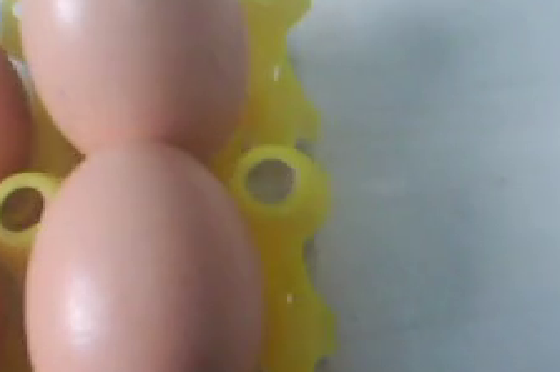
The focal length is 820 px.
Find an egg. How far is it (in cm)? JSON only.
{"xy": [133, 27], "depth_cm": 13.0}
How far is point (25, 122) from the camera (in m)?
0.158
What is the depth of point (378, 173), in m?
0.197
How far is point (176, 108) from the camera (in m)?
0.136
